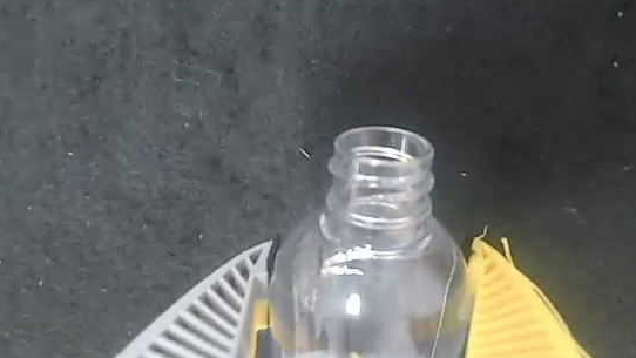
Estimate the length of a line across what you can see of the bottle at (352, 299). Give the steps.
Physical span ≈ 4.5 cm
Edge pixels: (270, 299), (472, 299)
Apparent span = 472 - 270 = 202 px
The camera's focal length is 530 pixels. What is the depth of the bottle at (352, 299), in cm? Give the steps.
Depth = focal length × physical span / apparent span = 530 × 4.5 / 202 = 11.8 cm
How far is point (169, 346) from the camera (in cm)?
9.6
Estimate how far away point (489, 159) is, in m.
0.150
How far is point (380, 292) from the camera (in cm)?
11.0
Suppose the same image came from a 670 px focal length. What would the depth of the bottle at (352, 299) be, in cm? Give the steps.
Depth = focal length × physical span / apparent span = 670 × 4.5 / 202 = 14.9 cm
